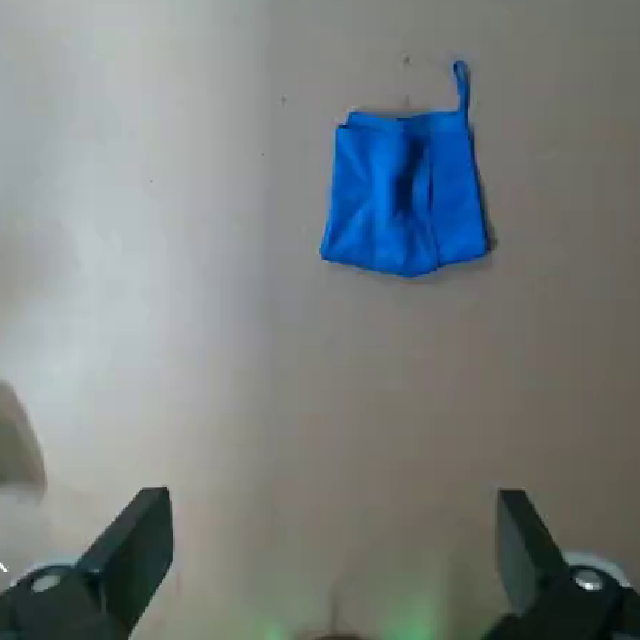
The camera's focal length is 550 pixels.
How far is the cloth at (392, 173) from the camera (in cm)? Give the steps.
True size ≈ 13.8 cm
Edges: (333, 180), (474, 164)
Size in pixels = √((474 − 333)² + (180 − 164)²) = 142 px
Distance = focal length × true size ÷ size in pixels = 550 × 13.8 ÷ 142 = 53.5 cm
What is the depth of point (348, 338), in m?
0.582
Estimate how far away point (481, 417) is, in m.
0.603
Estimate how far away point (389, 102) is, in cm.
52.5
